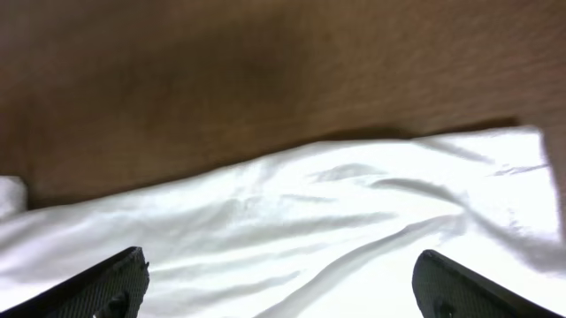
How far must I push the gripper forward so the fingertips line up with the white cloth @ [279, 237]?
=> The white cloth @ [279, 237] is 8.2cm ahead.
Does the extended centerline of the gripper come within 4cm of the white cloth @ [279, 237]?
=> no
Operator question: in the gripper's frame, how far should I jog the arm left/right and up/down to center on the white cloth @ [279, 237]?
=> Move the gripper 0.1cm to the left and 5.8cm down.
